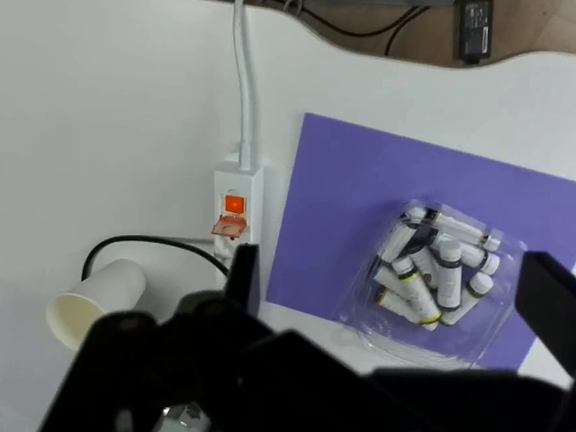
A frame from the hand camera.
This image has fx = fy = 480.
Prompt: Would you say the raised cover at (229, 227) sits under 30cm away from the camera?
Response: nope

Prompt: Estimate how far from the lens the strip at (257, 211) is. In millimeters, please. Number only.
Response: 560

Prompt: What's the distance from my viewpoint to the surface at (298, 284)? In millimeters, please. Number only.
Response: 617

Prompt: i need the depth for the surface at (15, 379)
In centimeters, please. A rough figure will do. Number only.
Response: 83

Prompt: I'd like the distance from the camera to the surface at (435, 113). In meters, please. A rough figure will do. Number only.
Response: 0.49

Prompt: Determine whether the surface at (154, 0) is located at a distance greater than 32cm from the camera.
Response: yep

